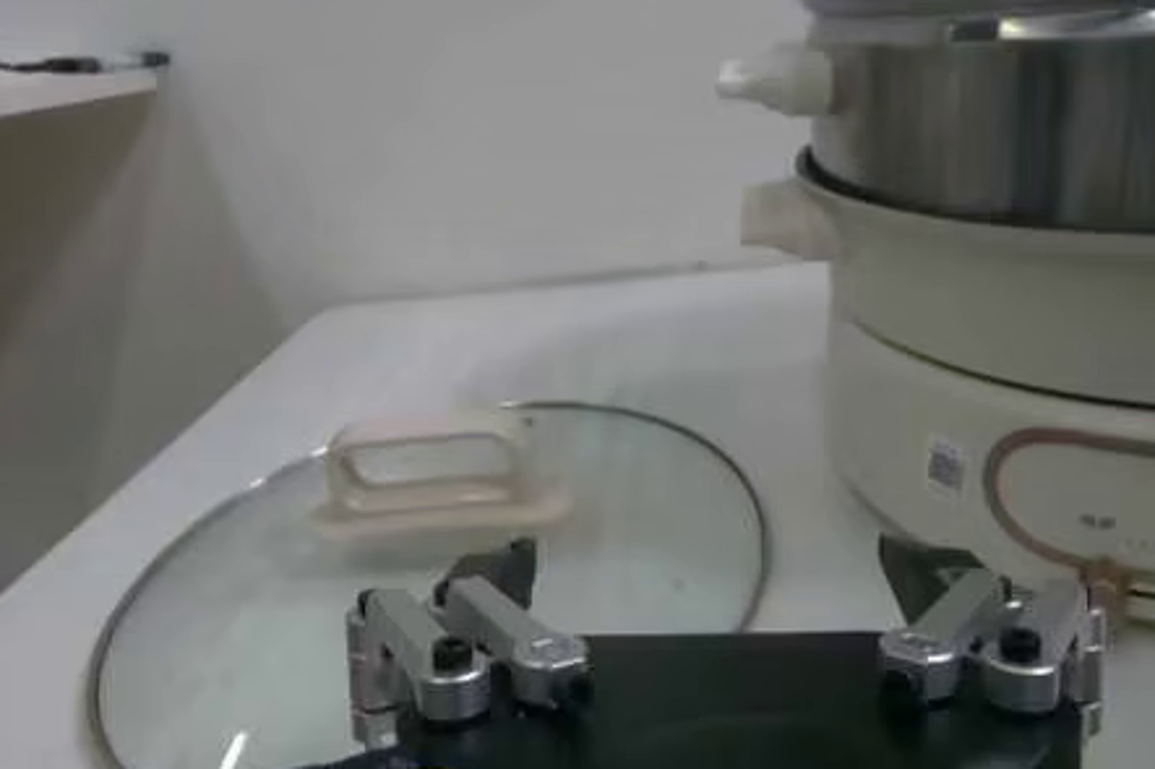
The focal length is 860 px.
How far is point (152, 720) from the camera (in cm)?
30.8
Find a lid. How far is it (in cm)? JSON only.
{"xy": [220, 679], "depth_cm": 32.5}
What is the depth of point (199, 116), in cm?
69.9
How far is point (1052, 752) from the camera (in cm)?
13.7
